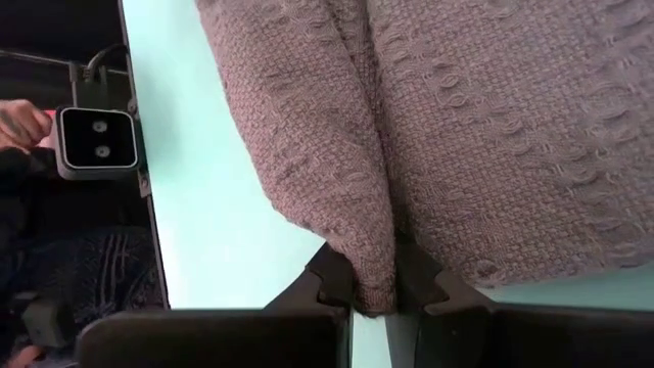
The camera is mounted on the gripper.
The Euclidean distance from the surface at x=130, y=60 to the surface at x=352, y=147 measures 27.3 cm.
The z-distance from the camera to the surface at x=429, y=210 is 11.1 cm.
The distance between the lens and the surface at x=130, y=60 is 28.4 cm.
